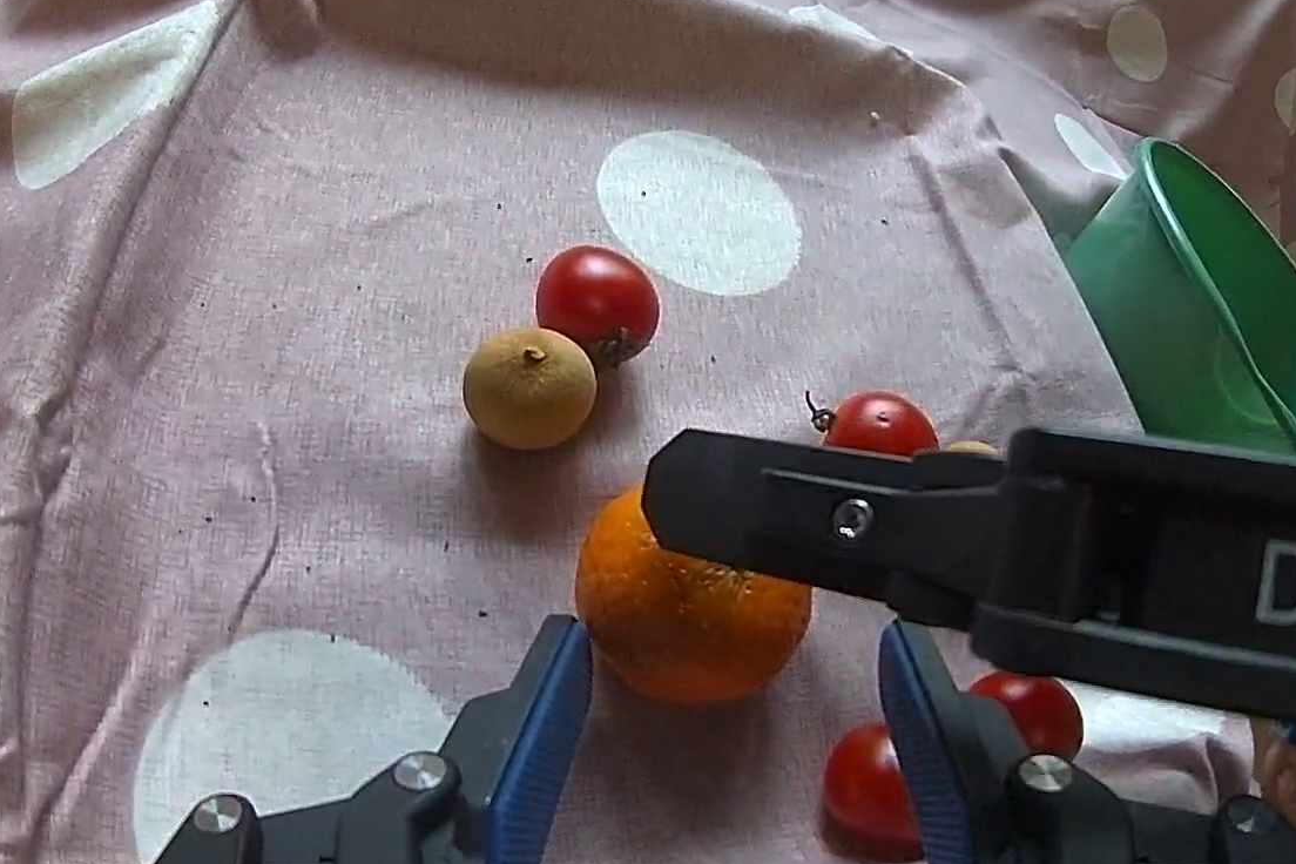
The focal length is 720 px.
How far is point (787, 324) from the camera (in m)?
0.20
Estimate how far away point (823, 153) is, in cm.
25.0
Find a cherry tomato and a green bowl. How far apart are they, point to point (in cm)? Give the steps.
Cherry tomato: pixel (598, 297), depth ≈ 15.1 cm
Green bowl: pixel (1216, 333), depth ≈ 18.0 cm
Gap across the image ≈ 17.2 cm
Depth gap = 18.0 - 15.1 = 2.9 cm
Distance = √(gap across the image² + depth gap²) = √(17.2² + 2.9²) = 17.4 cm
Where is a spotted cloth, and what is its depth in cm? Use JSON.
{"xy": [225, 90], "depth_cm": 13.6}
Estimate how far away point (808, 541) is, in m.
0.09
